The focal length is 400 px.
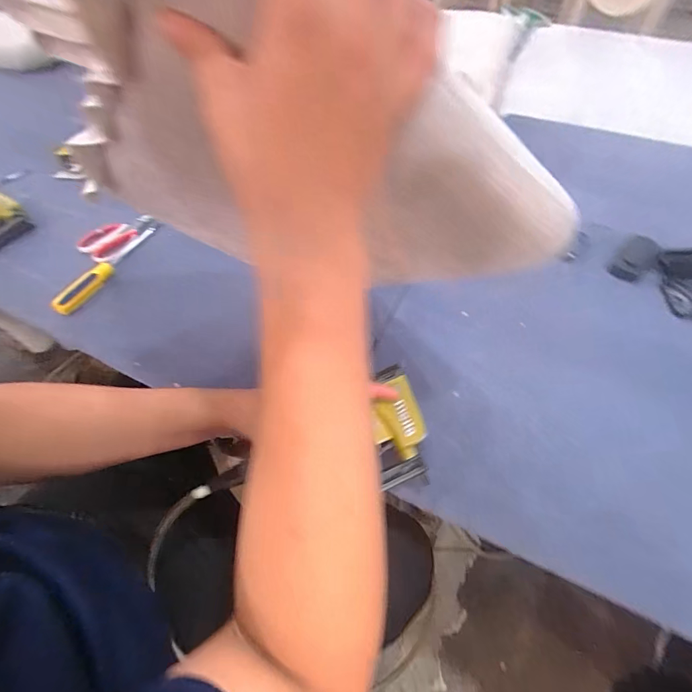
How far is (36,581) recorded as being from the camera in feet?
0.995

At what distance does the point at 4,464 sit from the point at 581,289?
794 mm

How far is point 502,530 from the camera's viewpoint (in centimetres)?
46.5

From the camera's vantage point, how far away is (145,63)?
0.253 metres

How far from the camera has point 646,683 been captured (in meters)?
0.796

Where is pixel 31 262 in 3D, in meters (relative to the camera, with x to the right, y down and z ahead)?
(-0.604, -0.161, 0.762)

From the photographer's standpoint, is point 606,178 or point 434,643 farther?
point 434,643

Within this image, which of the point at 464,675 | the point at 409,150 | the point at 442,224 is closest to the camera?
the point at 409,150

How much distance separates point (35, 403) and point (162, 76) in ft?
1.071

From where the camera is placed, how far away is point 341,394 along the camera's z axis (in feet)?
1.476

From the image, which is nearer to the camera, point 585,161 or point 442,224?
point 442,224

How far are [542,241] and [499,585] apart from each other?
1.153m

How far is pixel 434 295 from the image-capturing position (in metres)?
0.657

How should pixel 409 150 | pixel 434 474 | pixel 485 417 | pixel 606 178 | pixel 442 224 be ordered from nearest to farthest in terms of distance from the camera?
pixel 409 150 < pixel 442 224 < pixel 434 474 < pixel 485 417 < pixel 606 178

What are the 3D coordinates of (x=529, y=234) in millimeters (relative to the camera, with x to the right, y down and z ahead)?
(152, -92, 328)

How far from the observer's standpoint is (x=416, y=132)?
0.242 meters

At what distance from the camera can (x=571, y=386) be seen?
58.5cm

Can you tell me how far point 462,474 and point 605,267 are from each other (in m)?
0.457

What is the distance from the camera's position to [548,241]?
0.341m

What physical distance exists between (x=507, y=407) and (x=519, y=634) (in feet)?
2.858

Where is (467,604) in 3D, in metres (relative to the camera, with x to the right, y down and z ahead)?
(0.347, 0.738, 1.133)

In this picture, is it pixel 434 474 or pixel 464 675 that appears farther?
pixel 464 675

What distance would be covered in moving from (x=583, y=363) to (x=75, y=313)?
82.6 centimetres
